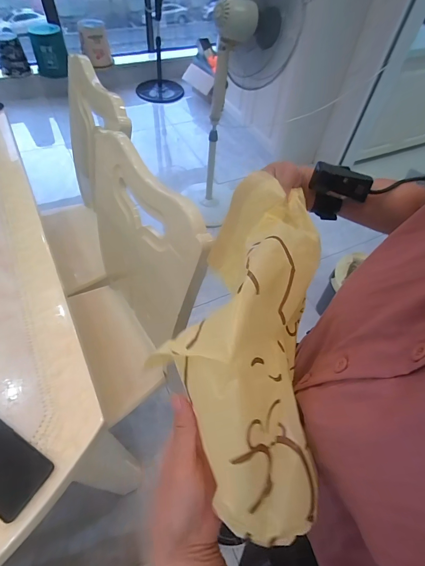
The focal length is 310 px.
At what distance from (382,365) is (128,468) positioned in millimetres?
992

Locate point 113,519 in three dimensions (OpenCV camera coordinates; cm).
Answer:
(-33.8, 80.6, 106.8)

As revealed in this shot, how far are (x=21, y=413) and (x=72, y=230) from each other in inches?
29.75

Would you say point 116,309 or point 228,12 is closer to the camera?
point 116,309

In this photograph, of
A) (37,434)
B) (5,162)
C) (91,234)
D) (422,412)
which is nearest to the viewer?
(422,412)

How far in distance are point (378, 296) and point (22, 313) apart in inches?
23.32

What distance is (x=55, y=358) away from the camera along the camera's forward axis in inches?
20.71

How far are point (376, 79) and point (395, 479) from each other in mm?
2465

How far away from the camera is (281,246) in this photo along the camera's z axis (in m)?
0.272

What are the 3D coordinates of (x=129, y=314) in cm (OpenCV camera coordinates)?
(-26.7, 10.1, 100.9)

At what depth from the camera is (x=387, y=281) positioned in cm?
23.0

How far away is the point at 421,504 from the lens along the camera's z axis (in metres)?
0.171

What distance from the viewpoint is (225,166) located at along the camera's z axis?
219.6cm

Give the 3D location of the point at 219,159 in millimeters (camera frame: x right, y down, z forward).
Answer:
(50, -853, 2157)

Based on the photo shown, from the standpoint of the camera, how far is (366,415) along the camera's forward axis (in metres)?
0.205

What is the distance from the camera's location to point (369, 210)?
41.9 centimetres

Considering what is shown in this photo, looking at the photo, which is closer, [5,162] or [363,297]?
[363,297]

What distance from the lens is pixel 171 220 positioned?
0.570 meters

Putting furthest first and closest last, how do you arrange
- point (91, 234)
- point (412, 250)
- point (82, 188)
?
point (82, 188) > point (91, 234) > point (412, 250)

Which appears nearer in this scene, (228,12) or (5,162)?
(5,162)

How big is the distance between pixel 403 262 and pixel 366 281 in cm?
3.1

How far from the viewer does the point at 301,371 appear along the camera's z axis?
12.40 inches

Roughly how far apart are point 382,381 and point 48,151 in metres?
2.768
